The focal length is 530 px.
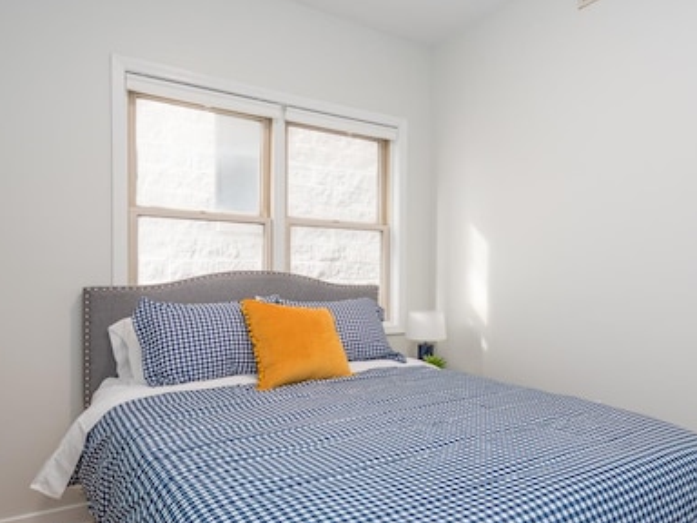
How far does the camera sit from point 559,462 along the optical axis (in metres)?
1.19

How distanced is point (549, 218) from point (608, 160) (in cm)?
43

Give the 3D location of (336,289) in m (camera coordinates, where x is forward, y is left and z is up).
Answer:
(3.14, 0.06, -0.17)

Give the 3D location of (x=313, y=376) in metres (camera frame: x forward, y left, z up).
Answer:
(2.28, 0.14, -0.50)

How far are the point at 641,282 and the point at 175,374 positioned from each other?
207 cm

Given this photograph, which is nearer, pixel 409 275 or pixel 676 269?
pixel 676 269

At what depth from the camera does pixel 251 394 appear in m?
2.01

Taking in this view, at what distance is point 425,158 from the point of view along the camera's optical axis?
12.1 feet

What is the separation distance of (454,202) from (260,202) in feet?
4.07

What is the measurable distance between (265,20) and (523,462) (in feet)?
9.09

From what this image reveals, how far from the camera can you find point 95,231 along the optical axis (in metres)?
2.65

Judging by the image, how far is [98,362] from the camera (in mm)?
2524

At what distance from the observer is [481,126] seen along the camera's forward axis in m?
3.29

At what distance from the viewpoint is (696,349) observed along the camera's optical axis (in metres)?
2.09

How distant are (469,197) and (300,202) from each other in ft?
3.46

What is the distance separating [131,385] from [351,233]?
167 centimetres

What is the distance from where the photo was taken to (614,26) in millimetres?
2505

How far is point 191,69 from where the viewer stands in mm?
2898

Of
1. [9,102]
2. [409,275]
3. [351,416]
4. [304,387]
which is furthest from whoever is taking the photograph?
[409,275]

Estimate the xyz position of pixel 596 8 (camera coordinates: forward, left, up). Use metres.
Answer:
(2.60, -1.22, 1.23)

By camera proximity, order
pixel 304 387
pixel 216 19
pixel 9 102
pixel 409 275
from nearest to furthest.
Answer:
1. pixel 304 387
2. pixel 9 102
3. pixel 216 19
4. pixel 409 275

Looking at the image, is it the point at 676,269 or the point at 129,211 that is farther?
the point at 129,211

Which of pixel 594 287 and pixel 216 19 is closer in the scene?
pixel 594 287
